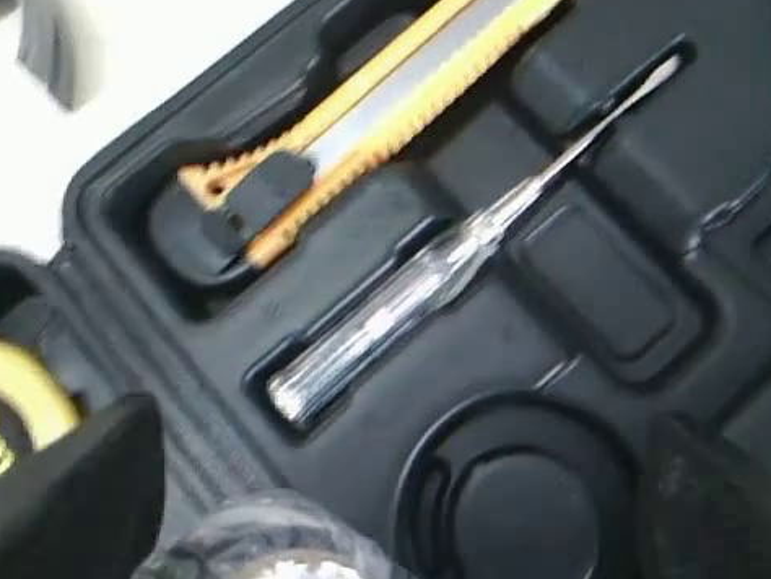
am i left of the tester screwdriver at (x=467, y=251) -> Yes
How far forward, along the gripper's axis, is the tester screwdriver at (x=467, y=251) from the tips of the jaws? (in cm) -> 9.8
